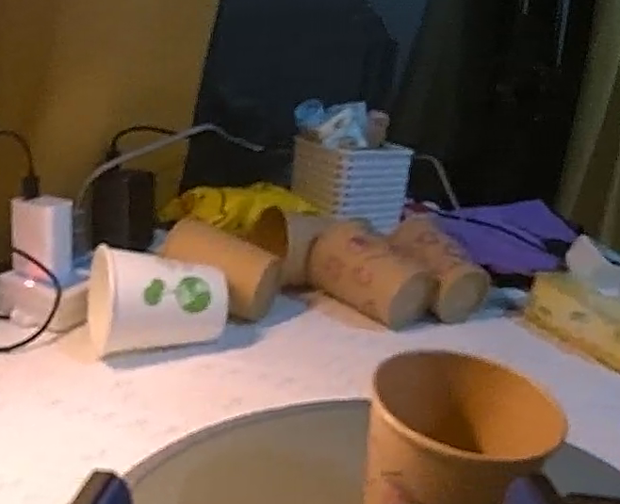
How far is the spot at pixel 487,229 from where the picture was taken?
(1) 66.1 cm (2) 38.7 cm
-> (1) 66.1 cm
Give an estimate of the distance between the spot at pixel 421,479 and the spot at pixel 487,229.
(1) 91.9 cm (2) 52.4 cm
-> (2) 52.4 cm
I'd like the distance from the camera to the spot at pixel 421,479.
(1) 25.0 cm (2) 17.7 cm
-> (2) 17.7 cm
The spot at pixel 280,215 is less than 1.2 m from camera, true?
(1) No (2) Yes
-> (2) Yes
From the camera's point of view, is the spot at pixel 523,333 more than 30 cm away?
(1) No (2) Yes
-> (2) Yes
